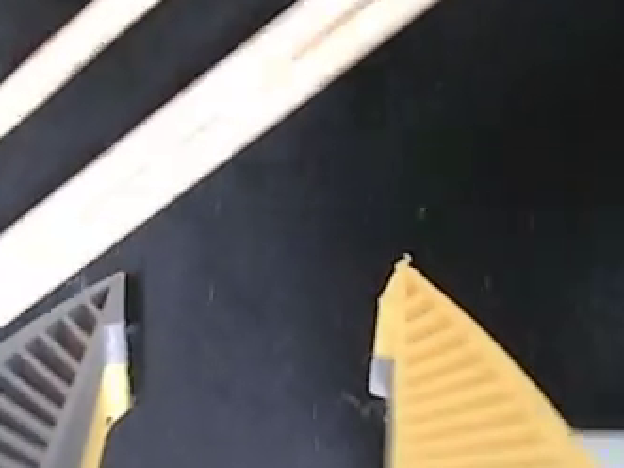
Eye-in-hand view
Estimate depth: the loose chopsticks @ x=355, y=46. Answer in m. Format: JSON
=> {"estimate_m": 0.138}
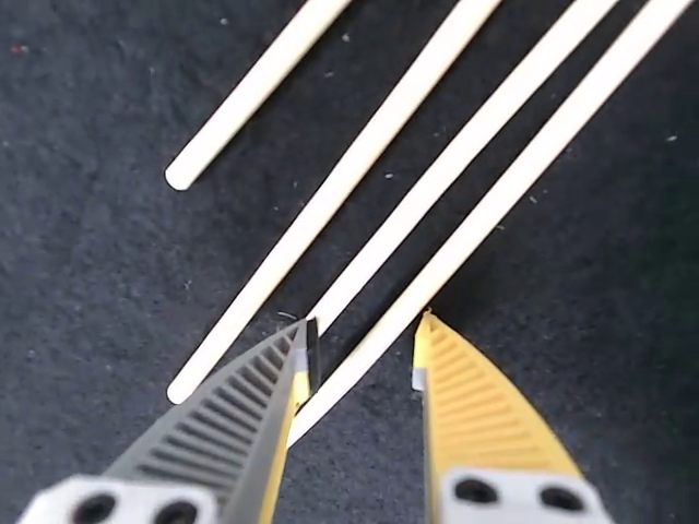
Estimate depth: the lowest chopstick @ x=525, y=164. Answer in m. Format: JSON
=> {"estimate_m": 0.103}
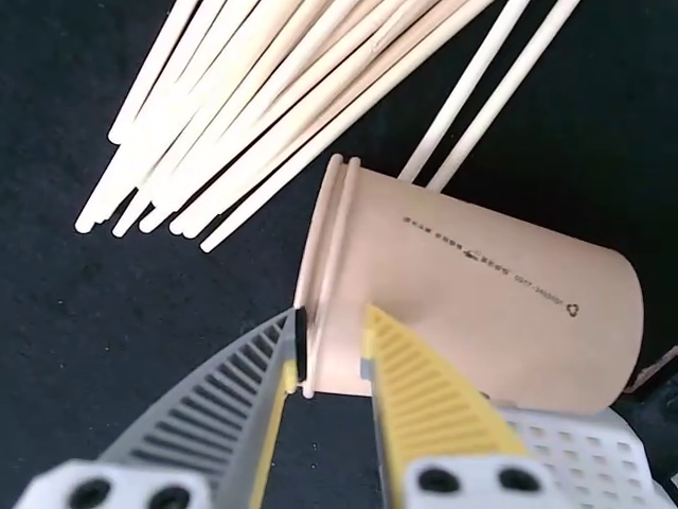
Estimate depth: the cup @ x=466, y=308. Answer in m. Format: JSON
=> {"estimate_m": 0.133}
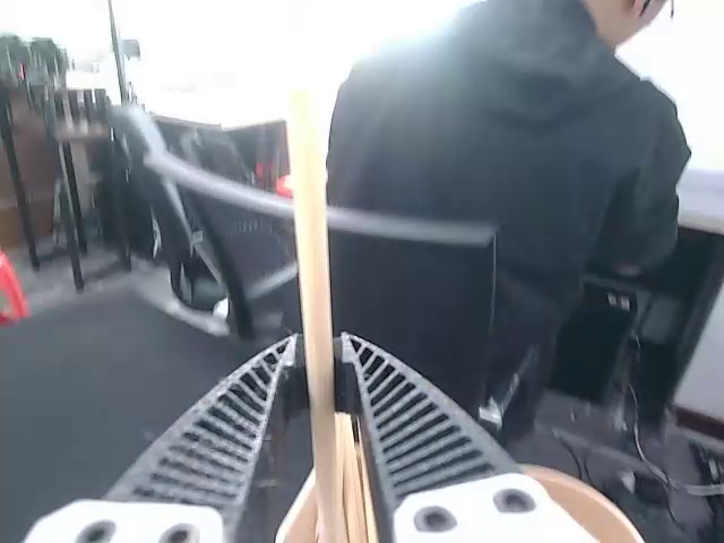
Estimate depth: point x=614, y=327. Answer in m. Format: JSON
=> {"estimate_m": 1.872}
